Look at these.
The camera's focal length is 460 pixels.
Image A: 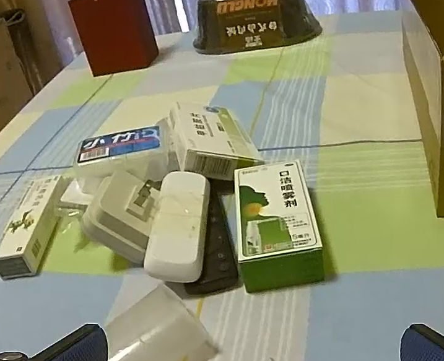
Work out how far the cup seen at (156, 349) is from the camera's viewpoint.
285mm.

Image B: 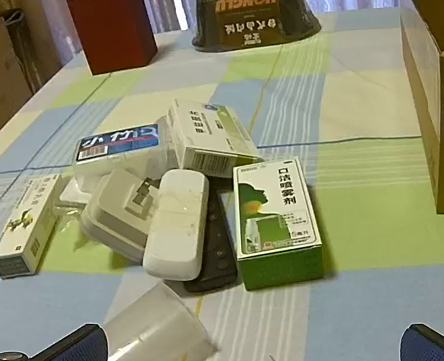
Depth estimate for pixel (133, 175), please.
390mm.

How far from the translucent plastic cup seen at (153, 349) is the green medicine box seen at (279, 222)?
120mm.

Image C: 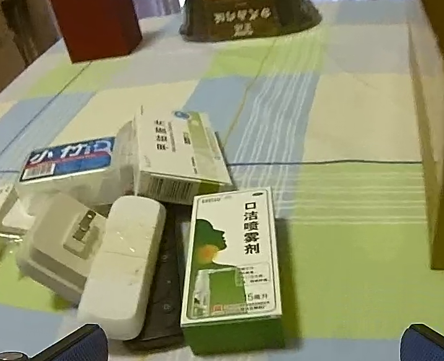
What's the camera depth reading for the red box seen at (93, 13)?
642mm.

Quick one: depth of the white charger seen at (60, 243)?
291mm.

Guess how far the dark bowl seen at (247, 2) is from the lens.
616mm.

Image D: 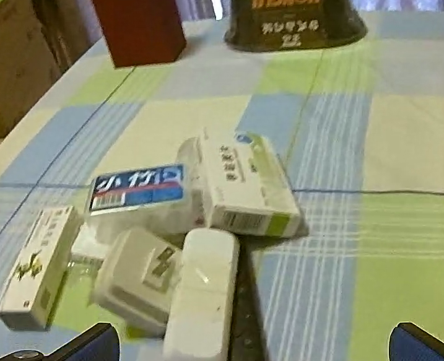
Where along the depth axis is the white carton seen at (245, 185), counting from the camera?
373mm.

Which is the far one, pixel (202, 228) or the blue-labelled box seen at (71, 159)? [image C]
The blue-labelled box seen at (71, 159).

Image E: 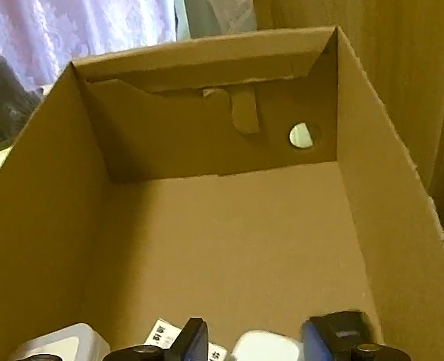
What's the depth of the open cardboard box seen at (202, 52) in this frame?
333mm.

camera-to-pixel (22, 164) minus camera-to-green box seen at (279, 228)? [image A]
254mm.

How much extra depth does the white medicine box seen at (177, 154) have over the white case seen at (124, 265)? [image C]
79mm.

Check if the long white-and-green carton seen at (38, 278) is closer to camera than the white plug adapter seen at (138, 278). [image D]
No.

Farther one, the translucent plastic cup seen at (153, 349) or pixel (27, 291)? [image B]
Pixel (27, 291).

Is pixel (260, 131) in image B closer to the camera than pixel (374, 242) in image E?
No.

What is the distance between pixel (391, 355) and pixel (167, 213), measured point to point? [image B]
187mm.

